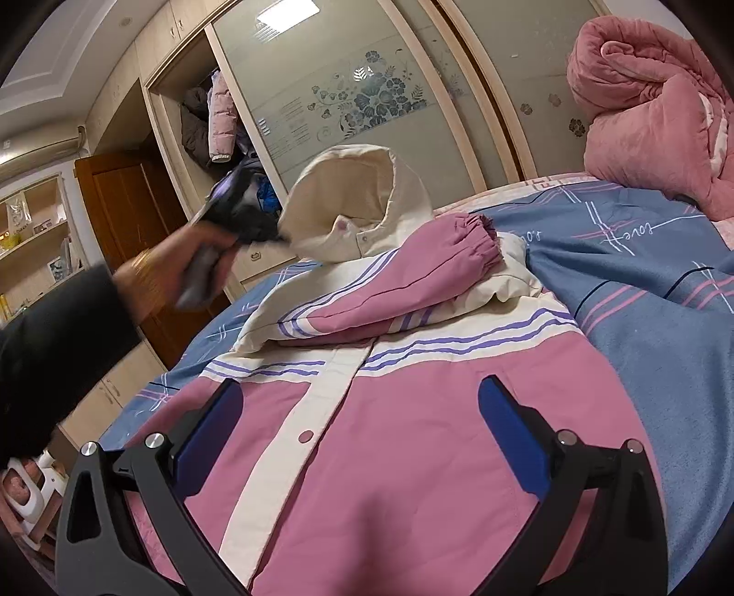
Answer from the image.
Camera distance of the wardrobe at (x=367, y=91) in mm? Depth: 860 millimeters.
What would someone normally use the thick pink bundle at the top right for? It looks like a quilt, which is normally used to keep warm in bed.
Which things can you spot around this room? I can see a pink and cream jacket, a bed with blue bedding, a rolled pink quilt, a wardrobe with hanging clothes, a wooden door, shelves and a person's arm.
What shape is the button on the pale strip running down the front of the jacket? The button is round.
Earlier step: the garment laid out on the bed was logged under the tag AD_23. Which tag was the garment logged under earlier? The garment was logged under the tag AD_23.
